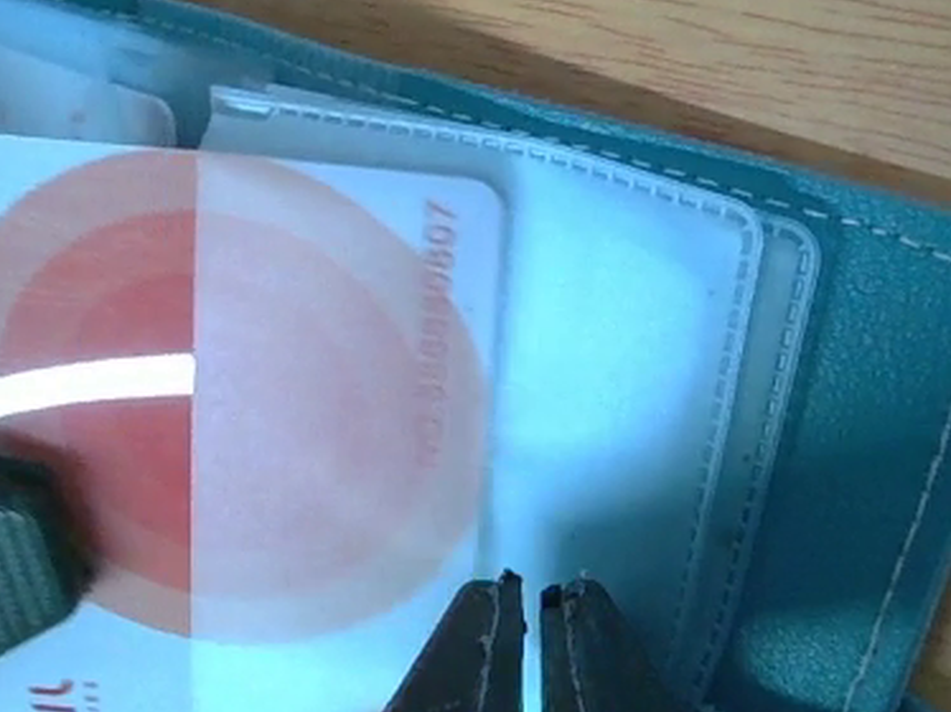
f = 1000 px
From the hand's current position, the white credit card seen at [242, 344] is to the left.
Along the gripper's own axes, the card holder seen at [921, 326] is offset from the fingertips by 29 millimetres to the right, 36 millimetres up and 5 millimetres back.
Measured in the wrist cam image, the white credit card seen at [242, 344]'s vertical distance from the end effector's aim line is 25 millimetres up.
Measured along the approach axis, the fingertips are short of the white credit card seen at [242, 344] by 12 millimetres.
